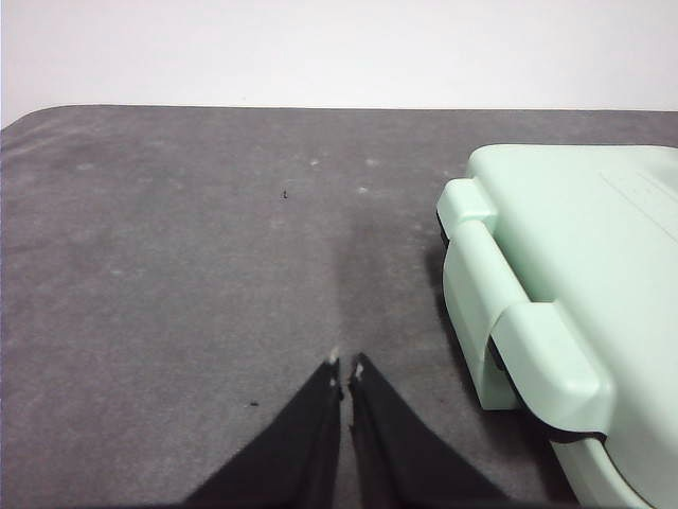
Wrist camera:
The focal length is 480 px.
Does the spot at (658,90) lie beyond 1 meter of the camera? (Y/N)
N
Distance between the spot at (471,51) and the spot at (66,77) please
0.536 meters
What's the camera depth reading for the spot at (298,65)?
0.643 meters
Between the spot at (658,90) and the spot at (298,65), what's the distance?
0.521 meters
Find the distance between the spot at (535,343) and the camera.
0.186 meters
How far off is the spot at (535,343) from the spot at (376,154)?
0.391 meters
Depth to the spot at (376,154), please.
0.546 meters
